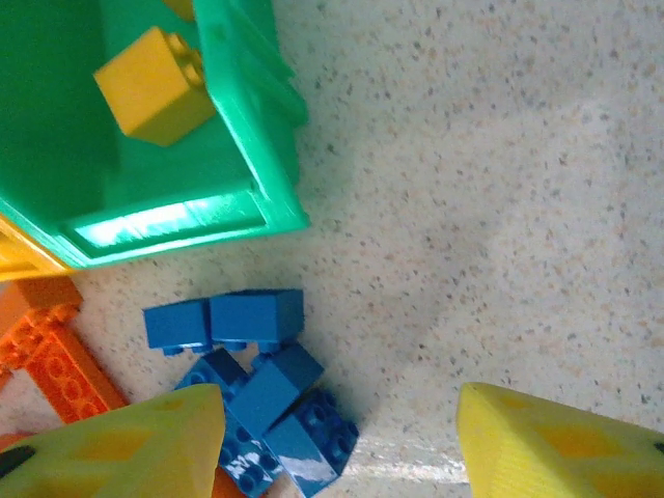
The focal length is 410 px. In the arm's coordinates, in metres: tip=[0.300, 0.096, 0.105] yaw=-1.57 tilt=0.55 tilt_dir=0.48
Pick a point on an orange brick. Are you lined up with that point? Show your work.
Orange brick: pixel (60, 367)
Spot straight below the gripper: (395, 333)
Error right in the picture ≈ -0.190 m
Error up in the picture ≈ -0.026 m
Picture right, in the arm's axes = (cos(yaw), sin(yaw)) = (cos(-1.57), sin(-1.57)) = (0.001, -1.000)
Picture up, in the arm's axes = (-sin(yaw), cos(yaw)) = (1.000, 0.001)
Move = error right × picture right + error up × picture up = -0.190 × (0.001, -1.000) + (-0.026) × (1.000, 0.001) = (-0.026, 0.190) m
Target = tip + move = (0.300, 0.096) + (-0.026, 0.190) = (0.274, 0.286) m
Length of the move = √((-0.026)² + 0.190²) = 0.192 m
Lined up (within 0.02 m)? 0.192 ≥ 0.02, so no
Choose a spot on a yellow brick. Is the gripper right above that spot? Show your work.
Yellow brick: pixel (153, 85)
Spot straight below the gripper: (395, 333)
Error right in the picture ≈ -0.099 m
Error up in the picture ≈ 0.111 m
Picture right, in the arm's axes = (cos(yaw), sin(yaw)) = (cos(-1.57), sin(-1.57)) = (0.001, -1.000)
Picture up, in the arm's axes = (-sin(yaw), cos(yaw)) = (1.000, 0.001)
Move = error right × picture right + error up × picture up = -0.099 × (0.001, -1.000) + 0.111 × (1.000, 0.001) = (0.111, 0.099) m
Target = tip + move = (0.300, 0.096) + (0.111, 0.099) = (0.411, 0.195) m
Length of the move = √(0.111² + 0.099²) = 0.149 m
Lined up (within 0.02 m)? 0.149 ≥ 0.02, so no
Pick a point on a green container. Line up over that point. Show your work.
Green container: pixel (105, 197)
Spot straight below the gripper: (395, 333)
Error right in the picture ≈ -0.143 m
Error up in the picture ≈ 0.067 m
Picture right, in the arm's axes = (cos(yaw), sin(yaw)) = (cos(-1.57), sin(-1.57)) = (0.001, -1.000)
Picture up, in the arm's axes = (-sin(yaw), cos(yaw)) = (1.000, 0.001)
Move = error right × picture right + error up × picture up = -0.143 × (0.001, -1.000) + 0.067 × (1.000, 0.001) = (0.067, 0.143) m
Target = tip + move = (0.300, 0.096) + (0.067, 0.143) = (0.367, 0.239) m
Length of the move = √(0.067² + 0.143²) = 0.158 m
Lined up to begin with (within 0.02 m)? 0.158 ≥ 0.02, so no
